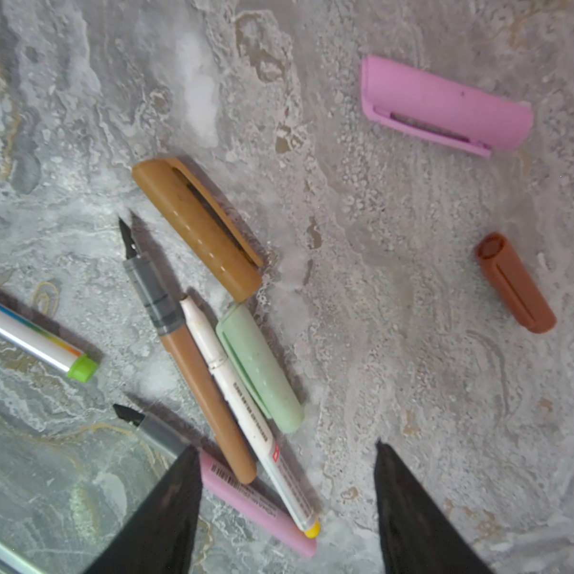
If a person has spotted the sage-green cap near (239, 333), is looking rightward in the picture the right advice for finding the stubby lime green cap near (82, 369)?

no

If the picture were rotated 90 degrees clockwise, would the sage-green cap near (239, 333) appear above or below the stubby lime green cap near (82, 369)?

below

